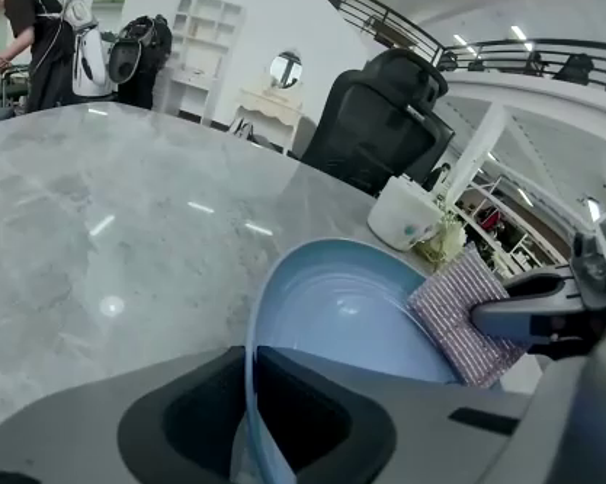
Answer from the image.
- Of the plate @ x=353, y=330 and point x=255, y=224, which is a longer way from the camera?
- point x=255, y=224
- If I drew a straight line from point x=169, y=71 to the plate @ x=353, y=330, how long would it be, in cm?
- 372.3 cm
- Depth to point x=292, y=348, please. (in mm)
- 139 mm
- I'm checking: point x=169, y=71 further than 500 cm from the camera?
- no
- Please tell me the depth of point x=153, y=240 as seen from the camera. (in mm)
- 143 mm
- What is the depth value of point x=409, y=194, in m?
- 0.316 m
